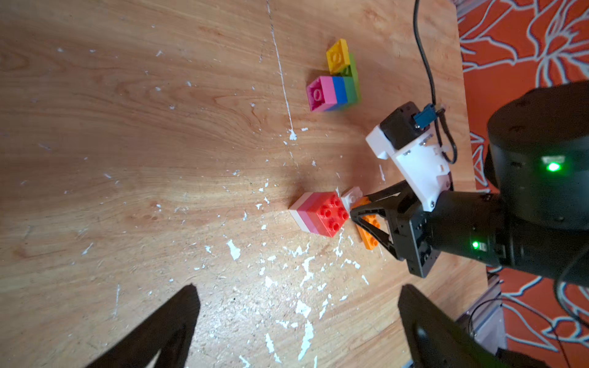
Centering the claw on the yellow brick near (336, 54) means moving it 54 millimetres to the right and 102 millimetres up.
The approach depth from the fingertips to the yellow brick near (336, 54) is about 264 millimetres.
